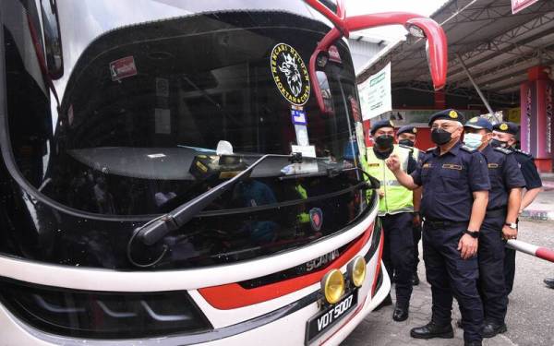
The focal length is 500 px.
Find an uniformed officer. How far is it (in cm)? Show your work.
Pixel: (495, 220)
Endpoints: (486, 119), (497, 333)
Size in the image = √((497 - 486)² + (333 - 119)²) = 214 px
Real size ≈ 166.1 cm
Depth = focal length × real size / size in the image = 500 × 166.1 / 214 = 388.1 cm
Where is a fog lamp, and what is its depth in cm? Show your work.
Pixel: (333, 286)
Endpoints: (331, 303), (334, 269)
Size in the image = √((334 - 331)² + (303 - 269)²) = 34 px
Real size ≈ 18.2 cm
Depth = focal length × real size / size in the image = 500 × 18.2 / 34 = 267.6 cm
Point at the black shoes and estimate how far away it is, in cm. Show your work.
Pixel: (433, 331)
Endpoints: (410, 332), (453, 330)
Size in the image = √((453 - 410)² + (332 - 330)²) = 43 px
Real size ≈ 32.6 cm
Depth = focal length × real size / size in the image = 500 × 32.6 / 43 = 379.1 cm
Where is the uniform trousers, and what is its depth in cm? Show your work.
Pixel: (492, 269)
Endpoints: (490, 218), (496, 323)
Size in the image = √((496 - 490)² + (323 - 218)²) = 105 px
Real size ≈ 79.1 cm
Depth = focal length × real size / size in the image = 500 × 79.1 / 105 = 376.7 cm
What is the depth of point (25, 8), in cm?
226.0
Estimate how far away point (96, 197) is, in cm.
226.3
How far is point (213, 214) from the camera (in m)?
2.368
